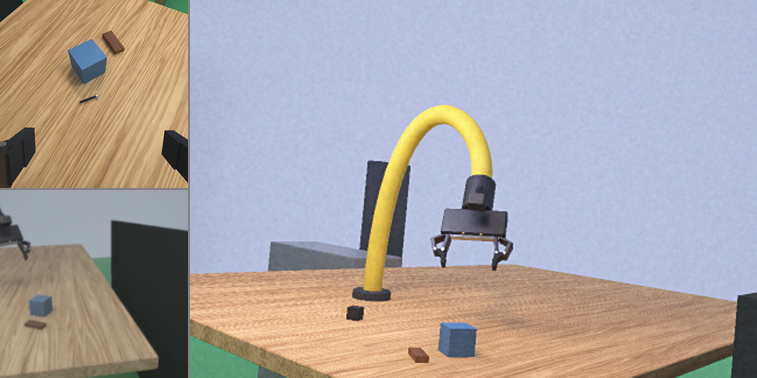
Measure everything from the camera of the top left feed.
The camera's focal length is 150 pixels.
The camera is separated from point column 109, row 183 by 203 millimetres.
Between point column 96, row 47 and point column 146, row 60, the one more in the foreground is point column 96, row 47.
The straight-line distance between point column 62, row 120 and the bolt near column 89, row 98 is 56 millimetres.
The camera's distance to the bolt near column 89, row 98 comes out to 249 millimetres.
Between point column 56, row 49 and the block near column 87, row 60, the distance is 103 millimetres.
Going straight from point column 146, row 60 to point column 109, row 183 covers 218 millimetres.
Measured from the camera, the block near column 87, row 60 is 231 millimetres away.
In the comparison between point column 56, row 49 and point column 108, row 137, the closer to the camera is point column 108, row 137.
